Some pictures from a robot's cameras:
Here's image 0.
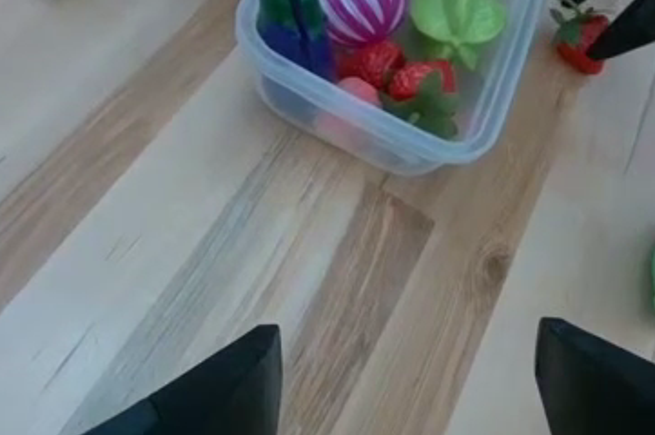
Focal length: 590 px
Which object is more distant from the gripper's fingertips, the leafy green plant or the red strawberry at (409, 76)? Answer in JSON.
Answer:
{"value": "leafy green plant"}
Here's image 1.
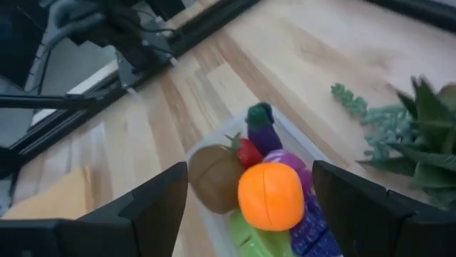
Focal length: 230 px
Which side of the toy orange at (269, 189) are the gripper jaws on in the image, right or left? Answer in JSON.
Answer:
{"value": "left"}
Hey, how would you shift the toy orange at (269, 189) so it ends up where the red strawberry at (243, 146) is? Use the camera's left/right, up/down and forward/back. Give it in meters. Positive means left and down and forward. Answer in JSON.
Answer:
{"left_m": 0.015, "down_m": -0.026, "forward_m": 0.068}
